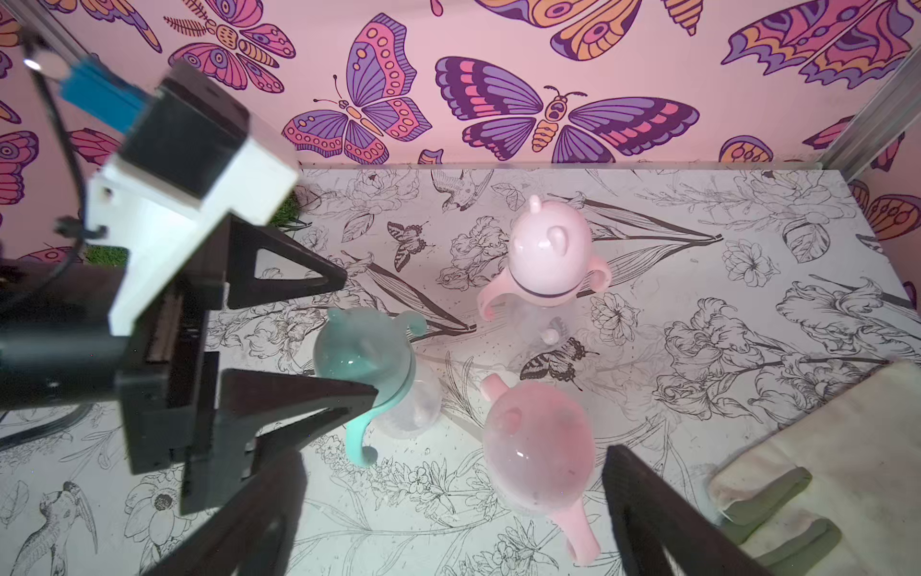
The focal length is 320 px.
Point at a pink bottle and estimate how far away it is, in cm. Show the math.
Location: (538, 442)
Endpoints: (488, 472), (592, 467)
Apparent span = √((592 - 488)² + (472 - 467)²) = 104 px
Real span ≈ 5.6 cm
Distance from the camera = focal length · real span / apparent span = 320 · 5.6 / 104 = 17.2 cm
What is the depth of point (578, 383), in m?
0.36
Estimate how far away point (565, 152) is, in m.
0.55
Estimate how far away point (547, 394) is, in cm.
18.6
